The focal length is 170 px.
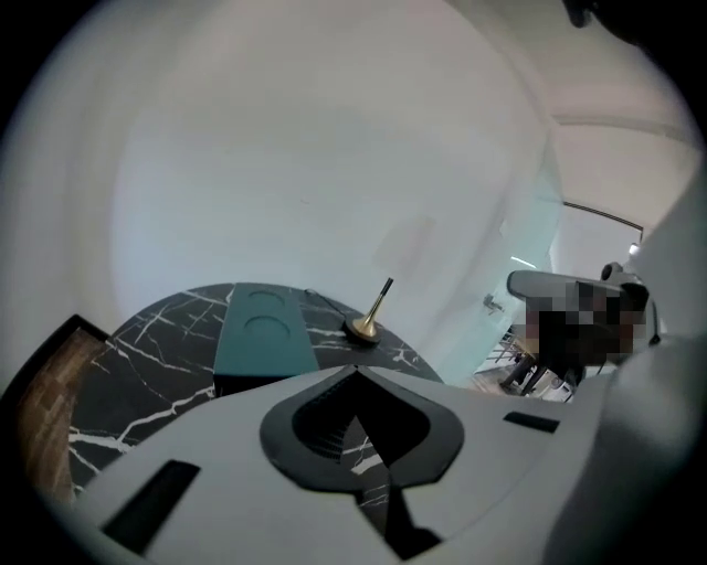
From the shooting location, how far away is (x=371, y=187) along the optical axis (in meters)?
0.526

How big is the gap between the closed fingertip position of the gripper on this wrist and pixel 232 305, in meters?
0.295

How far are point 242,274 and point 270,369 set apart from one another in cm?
44.9

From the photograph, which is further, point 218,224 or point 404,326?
point 404,326

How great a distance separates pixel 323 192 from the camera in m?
0.495

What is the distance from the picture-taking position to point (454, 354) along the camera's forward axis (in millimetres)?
1171

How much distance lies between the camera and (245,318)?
270 millimetres

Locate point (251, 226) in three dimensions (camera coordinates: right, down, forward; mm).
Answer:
(-331, -183, 476)

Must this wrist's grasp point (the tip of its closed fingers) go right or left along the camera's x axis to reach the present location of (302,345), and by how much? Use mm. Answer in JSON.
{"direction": "left", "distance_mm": 98}

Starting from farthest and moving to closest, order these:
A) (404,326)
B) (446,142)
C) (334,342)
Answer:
1. (404,326)
2. (446,142)
3. (334,342)

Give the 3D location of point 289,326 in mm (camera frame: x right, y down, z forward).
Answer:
(-124, 84, 307)

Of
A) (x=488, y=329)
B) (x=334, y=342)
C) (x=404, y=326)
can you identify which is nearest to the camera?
(x=334, y=342)

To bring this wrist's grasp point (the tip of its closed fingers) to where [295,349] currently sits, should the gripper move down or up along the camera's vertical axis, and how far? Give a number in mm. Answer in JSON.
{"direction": "down", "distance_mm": 59}

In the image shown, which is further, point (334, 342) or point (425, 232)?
point (425, 232)

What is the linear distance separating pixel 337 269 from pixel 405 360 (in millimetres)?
396

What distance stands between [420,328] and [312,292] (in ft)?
2.142

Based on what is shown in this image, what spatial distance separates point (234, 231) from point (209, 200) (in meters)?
0.134

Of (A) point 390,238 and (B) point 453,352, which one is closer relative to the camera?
(A) point 390,238

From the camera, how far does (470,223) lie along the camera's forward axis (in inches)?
27.82

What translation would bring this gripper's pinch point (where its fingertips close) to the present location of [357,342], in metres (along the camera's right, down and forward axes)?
(0.003, 0.122, 0.362)

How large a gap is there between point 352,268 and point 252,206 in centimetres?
41.3

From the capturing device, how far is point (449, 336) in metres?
1.037

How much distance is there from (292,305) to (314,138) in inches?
19.75

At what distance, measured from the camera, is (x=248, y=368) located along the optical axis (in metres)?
0.191

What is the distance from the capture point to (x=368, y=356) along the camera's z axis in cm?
43.3

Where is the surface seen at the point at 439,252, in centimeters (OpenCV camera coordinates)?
(40.1, -14.6, 72.5)

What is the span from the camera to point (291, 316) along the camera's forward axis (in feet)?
1.107
